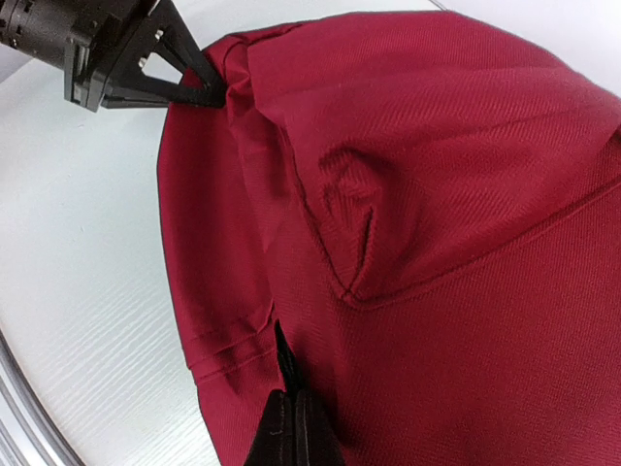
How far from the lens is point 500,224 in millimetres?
142

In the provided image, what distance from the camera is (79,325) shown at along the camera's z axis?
23.1cm

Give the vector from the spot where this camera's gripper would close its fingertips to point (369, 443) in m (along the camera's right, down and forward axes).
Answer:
(0.023, 0.030, 0.017)

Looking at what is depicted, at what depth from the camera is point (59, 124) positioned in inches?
11.05

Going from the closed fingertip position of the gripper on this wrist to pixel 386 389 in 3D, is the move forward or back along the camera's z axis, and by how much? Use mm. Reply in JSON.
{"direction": "forward", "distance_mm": 27}

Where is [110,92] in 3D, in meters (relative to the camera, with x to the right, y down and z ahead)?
(-0.109, -0.079, 0.156)

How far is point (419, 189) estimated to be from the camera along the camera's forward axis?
6.20 inches

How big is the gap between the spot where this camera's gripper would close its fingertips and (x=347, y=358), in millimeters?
35

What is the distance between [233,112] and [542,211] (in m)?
0.194

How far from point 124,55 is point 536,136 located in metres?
0.220

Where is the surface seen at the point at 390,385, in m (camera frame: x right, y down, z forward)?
(0.035, 0.061, 0.122)

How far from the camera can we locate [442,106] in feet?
0.511

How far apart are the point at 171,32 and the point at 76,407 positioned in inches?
11.48

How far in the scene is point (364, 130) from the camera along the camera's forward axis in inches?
6.26

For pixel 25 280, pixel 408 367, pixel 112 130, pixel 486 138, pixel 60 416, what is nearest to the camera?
pixel 408 367

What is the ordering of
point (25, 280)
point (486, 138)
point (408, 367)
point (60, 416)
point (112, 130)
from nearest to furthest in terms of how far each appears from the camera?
point (408, 367)
point (486, 138)
point (60, 416)
point (25, 280)
point (112, 130)

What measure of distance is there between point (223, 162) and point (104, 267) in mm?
143

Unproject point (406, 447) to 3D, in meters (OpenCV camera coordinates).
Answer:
(0.041, 0.084, 0.110)

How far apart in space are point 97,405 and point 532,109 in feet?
1.195

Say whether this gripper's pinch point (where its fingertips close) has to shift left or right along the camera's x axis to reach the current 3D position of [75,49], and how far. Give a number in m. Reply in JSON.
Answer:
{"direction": "left", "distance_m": 0.111}

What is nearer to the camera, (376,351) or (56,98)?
(376,351)

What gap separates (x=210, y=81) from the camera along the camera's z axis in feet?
0.640

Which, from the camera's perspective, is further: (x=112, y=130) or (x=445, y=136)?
(x=112, y=130)

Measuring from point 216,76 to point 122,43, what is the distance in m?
0.069

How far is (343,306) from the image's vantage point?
137 mm

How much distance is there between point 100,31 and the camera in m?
0.118
